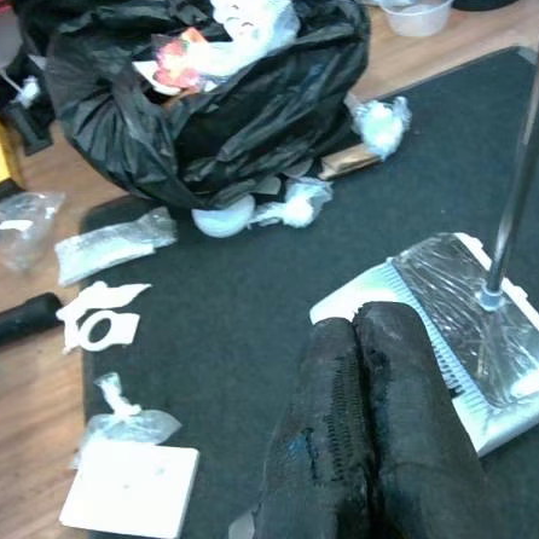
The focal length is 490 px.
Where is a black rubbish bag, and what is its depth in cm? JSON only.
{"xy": [200, 151], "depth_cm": 75.5}
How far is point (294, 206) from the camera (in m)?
0.78
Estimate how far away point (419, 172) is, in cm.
82.2
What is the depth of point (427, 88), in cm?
95.3
